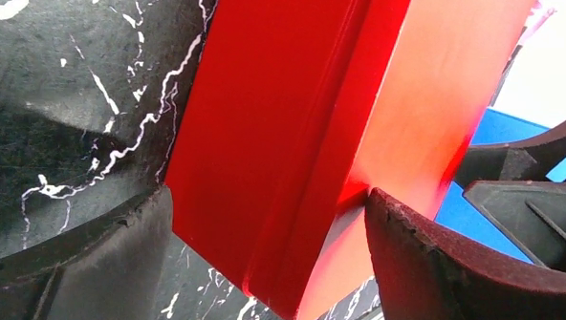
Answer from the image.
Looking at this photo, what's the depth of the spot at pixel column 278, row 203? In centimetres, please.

13.8

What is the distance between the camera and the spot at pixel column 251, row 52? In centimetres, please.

14.1

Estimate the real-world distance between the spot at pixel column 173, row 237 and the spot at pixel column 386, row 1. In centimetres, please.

13.8

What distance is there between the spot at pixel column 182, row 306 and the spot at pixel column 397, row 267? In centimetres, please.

15.4

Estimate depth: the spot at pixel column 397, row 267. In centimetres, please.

10.6

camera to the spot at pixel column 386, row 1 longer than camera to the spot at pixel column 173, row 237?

No.

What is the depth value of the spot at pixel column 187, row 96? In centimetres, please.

16.3

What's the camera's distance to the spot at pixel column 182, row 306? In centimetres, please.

22.5

